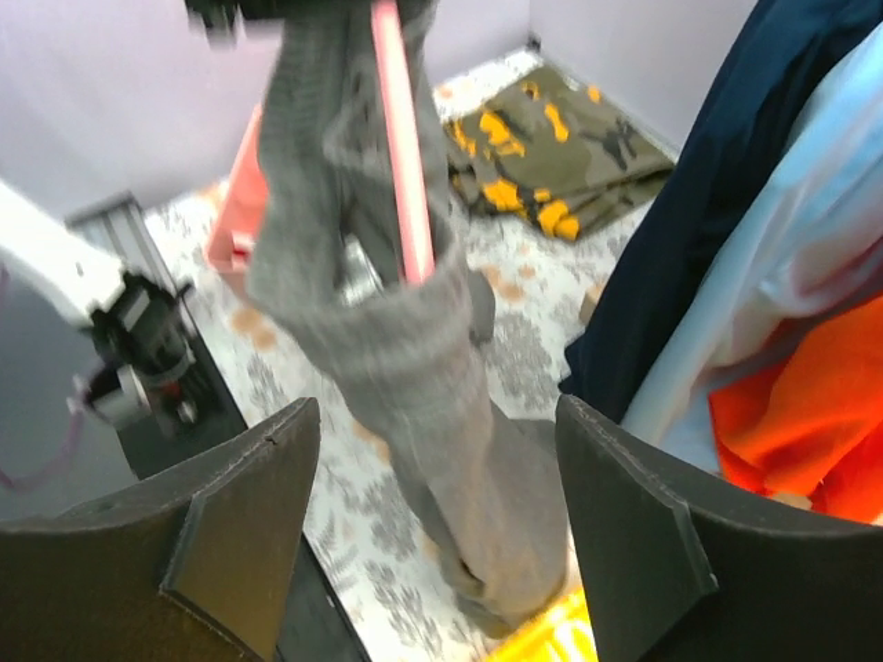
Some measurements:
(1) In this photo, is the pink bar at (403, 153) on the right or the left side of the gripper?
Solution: Left
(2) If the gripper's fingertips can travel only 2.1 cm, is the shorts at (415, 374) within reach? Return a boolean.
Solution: False
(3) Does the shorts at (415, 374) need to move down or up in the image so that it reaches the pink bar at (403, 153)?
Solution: Up
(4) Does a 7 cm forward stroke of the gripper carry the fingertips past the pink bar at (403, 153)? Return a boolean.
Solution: False
